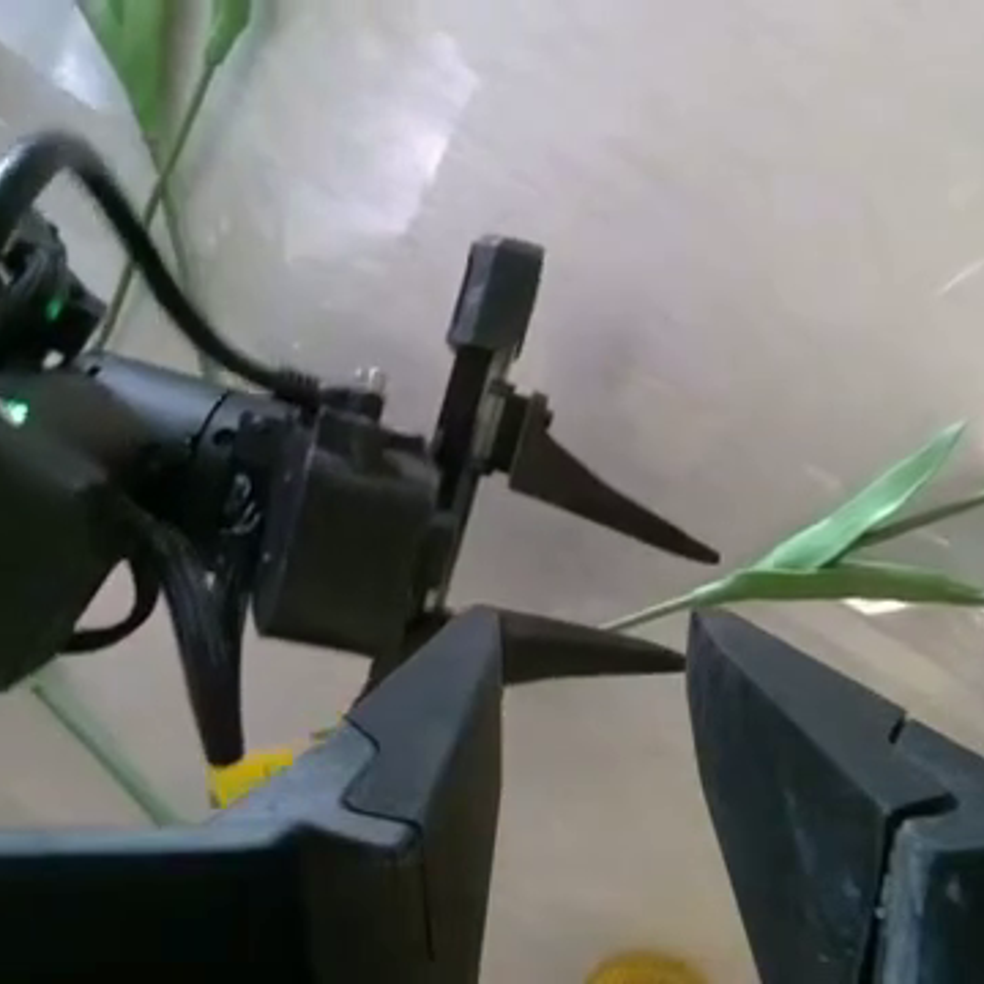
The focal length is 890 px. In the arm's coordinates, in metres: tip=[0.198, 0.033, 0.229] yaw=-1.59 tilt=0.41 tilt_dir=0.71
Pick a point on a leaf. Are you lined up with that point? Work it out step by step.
Leaf: at (824, 542)
Going straight down, the gripper lands at: (733, 508)
Offset right in the picture: about 0.033 m
Offset up in the picture: about -0.010 m
Picture right, in the arm's axes = (cos(yaw), sin(yaw)) = (cos(-1.59), sin(-1.59)) = (-0.019, -1.000)
Picture up, in the arm's axes = (-sin(yaw), cos(yaw)) = (1.000, -0.019)
Move = offset right * picture right + offset up * picture up = 0.033 * (-0.019, -1.000) + (-0.010) * (1.000, -0.019) = (-0.011, -0.033) m
New position = tip + move = (0.198, 0.033) + (-0.011, -0.033) = (0.187, 0.000) m
Distance to move = sqrt((-0.011)^2 + (-0.033)^2) = 0.035 m
Lined up (within 0.02 m)? 0.035 >= 0.02, so no
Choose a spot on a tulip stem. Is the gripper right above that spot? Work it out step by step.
Tulip stem: at (897, 528)
Going straight down, the gripper lands at: (733, 508)
Offset right in the picture: about 0.059 m
Offset up in the picture: about -0.007 m
Picture right, in the arm's axes = (cos(yaw), sin(yaw)) = (cos(-1.59), sin(-1.59)) = (-0.019, -1.000)
Picture up, in the arm's axes = (-sin(yaw), cos(yaw)) = (1.000, -0.019)
Move = offset right * picture right + offset up * picture up = 0.059 * (-0.019, -1.000) + (-0.007) * (1.000, -0.019) = (-0.008, -0.059) m
New position = tip + move = (0.198, 0.033) + (-0.008, -0.059) = (0.190, -0.026) m
Distance to move = sqrt((-0.008)^2 + (-0.059)^2) = 0.060 m
Lined up (within 0.02 m)? 0.060 >= 0.02, so no
